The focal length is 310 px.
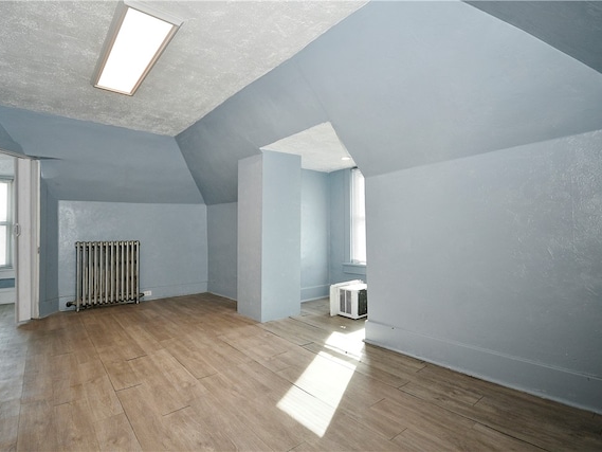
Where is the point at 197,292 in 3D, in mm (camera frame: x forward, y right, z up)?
(5948, -2027, -1301)

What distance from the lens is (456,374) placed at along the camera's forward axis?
249 cm

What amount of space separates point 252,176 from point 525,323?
3327mm

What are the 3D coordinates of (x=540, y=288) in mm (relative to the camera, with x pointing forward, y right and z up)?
(2170, 1679, -438)

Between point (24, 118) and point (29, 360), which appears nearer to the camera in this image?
point (29, 360)

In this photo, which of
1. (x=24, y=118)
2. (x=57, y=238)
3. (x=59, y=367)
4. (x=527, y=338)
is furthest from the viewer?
(x=57, y=238)

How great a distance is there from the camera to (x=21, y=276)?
13.1 ft

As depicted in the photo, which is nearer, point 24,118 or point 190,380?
point 190,380

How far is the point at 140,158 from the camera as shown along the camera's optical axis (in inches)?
188

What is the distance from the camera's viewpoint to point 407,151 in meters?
2.76

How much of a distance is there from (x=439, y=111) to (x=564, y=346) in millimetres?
1835

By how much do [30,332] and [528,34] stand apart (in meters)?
5.41

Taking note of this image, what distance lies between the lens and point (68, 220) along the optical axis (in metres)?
4.83

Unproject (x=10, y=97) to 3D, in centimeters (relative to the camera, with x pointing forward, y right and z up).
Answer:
(338, -325, 143)

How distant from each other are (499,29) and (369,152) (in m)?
1.38

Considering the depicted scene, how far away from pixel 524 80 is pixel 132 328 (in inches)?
177

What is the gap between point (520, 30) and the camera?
5.59 ft

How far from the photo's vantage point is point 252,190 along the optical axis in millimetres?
4195

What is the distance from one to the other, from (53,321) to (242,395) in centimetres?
351

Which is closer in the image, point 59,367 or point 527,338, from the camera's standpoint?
point 527,338

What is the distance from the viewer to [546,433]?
5.68ft

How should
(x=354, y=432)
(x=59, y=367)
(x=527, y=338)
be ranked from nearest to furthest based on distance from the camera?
1. (x=354, y=432)
2. (x=527, y=338)
3. (x=59, y=367)

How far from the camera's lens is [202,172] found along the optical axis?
518cm
